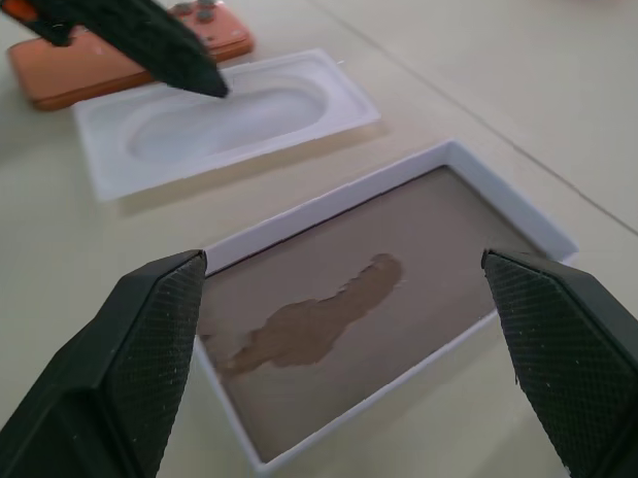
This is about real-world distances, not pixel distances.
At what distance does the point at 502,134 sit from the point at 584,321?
9.66 inches

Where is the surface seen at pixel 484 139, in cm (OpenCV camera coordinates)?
(11.2, -6.7, 27.6)

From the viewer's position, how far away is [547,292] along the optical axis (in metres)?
0.076

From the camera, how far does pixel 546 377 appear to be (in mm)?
77

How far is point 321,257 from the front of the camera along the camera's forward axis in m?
0.209

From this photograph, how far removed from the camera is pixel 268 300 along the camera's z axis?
19.3cm

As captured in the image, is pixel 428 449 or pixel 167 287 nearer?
pixel 167 287

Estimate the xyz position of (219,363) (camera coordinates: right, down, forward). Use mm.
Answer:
(-43, 53, 174)

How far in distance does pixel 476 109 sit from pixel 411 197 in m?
0.111

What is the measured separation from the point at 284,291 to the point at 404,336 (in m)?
0.059

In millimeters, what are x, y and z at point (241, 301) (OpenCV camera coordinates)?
(-36, 29, 191)

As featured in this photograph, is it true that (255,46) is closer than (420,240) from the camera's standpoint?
No

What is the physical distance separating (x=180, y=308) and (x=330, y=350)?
0.358 ft

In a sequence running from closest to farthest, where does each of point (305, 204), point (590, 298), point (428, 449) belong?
point (590, 298) → point (428, 449) → point (305, 204)

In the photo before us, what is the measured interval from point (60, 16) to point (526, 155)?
278 millimetres

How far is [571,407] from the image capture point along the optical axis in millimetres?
70

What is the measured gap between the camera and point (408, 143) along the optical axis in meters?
0.268

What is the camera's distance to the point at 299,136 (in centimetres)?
26.6

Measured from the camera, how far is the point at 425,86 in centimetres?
31.4

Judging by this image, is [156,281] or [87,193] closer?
[156,281]

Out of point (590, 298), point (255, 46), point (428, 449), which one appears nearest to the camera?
point (590, 298)

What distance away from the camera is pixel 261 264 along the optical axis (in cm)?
20.4

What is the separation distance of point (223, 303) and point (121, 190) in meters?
0.098
